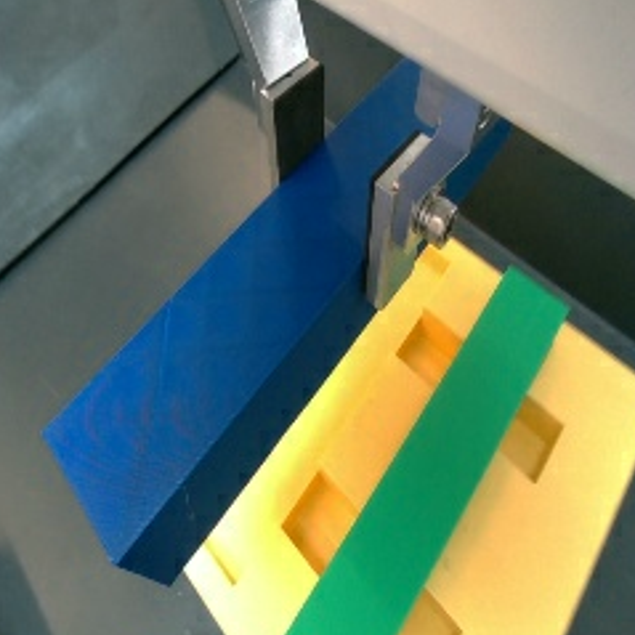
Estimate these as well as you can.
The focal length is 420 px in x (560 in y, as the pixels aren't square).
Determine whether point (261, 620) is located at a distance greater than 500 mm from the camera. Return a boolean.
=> false
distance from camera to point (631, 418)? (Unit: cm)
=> About 22.9 cm from the camera.
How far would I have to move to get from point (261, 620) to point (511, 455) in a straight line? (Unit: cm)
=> I get 16.2 cm.
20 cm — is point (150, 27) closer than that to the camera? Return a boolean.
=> false
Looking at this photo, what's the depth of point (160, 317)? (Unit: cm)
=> Around 13.2 cm.
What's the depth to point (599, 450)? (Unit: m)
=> About 0.224 m from the camera.
